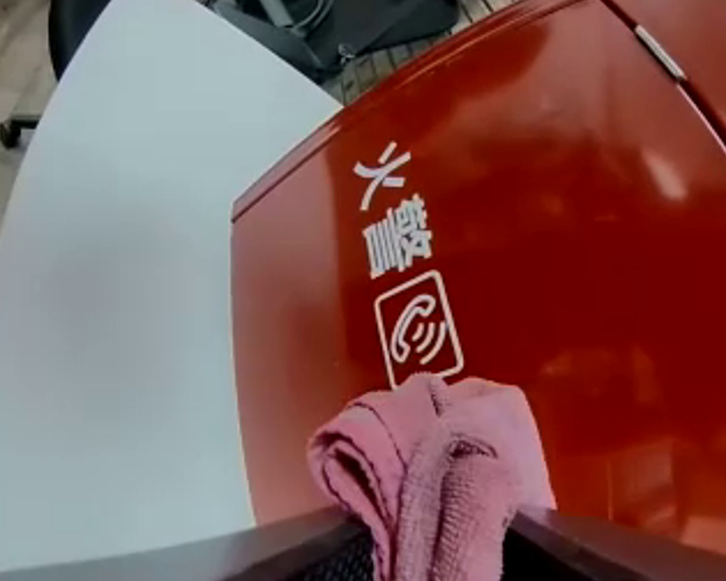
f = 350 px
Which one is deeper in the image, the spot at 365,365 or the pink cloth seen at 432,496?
The spot at 365,365

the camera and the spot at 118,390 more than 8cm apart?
Yes

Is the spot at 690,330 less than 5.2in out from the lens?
Yes

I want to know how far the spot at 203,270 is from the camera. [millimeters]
281mm

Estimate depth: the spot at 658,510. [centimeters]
7.0cm

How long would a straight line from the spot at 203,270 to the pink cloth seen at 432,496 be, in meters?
0.260m

